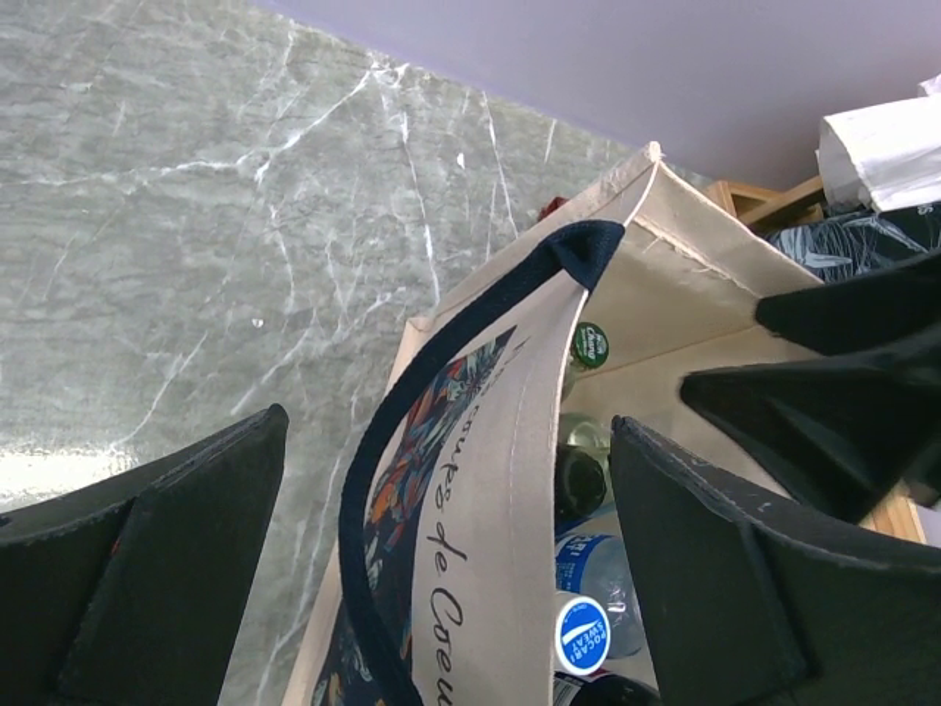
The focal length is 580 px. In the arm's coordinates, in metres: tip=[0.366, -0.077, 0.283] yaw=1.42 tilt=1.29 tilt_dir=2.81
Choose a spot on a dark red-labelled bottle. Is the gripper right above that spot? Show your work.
Dark red-labelled bottle: at (599, 684)
Spot straight below the gripper: (239, 509)
Offset right in the picture ~ 0.140 m
Offset up in the picture ~ -0.084 m
Picture right, in the arm's axes = (cos(yaw), sin(yaw)) = (cos(1.42), sin(1.42)) = (0.150, 0.989)
Picture up, in the arm's axes = (-sin(yaw), cos(yaw)) = (-0.989, 0.150)
Move = offset right * picture right + offset up * picture up = 0.140 * (0.150, 0.989) + (-0.084) * (-0.989, 0.150) = (0.104, 0.126) m
New position = tip + move = (0.366, -0.077) + (0.104, 0.126) = (0.470, 0.049) m
Length of the move = sqrt(0.104**2 + 0.126**2) = 0.163 m
Lined up (within 0.02 m)? 0.163 >= 0.02, so no
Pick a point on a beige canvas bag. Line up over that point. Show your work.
Beige canvas bag: at (438, 618)
Spot straight below the gripper: (239, 509)
Offset right in the picture ~ 0.049 m
Offset up in the picture ~ -0.053 m
Picture right, in the arm's axes = (cos(yaw), sin(yaw)) = (cos(1.42), sin(1.42)) = (0.150, 0.989)
Picture up, in the arm's axes = (-sin(yaw), cos(yaw)) = (-0.989, 0.150)
Move = offset right * picture right + offset up * picture up = 0.049 * (0.150, 0.989) + (-0.053) * (-0.989, 0.150) = (0.060, 0.041) m
New position = tip + move = (0.366, -0.077) + (0.060, 0.041) = (0.426, -0.036) m
Length of the move = sqrt(0.060**2 + 0.041**2) = 0.073 m
Already lined up (within 0.02 m)? 0.073 >= 0.02, so no
